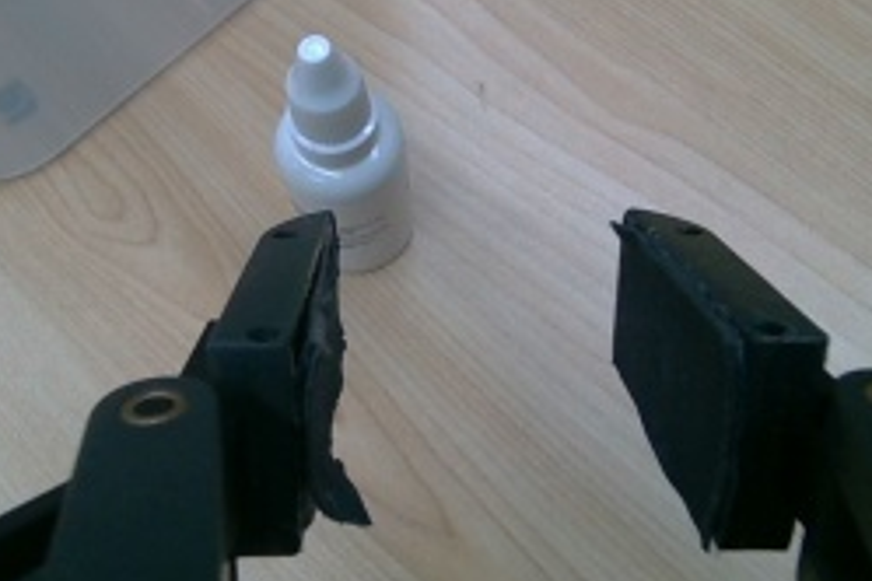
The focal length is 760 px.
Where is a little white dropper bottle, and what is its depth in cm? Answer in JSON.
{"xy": [341, 141], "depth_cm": 16.1}
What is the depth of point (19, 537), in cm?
6.4
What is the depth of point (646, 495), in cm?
18.9
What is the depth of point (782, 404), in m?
0.072
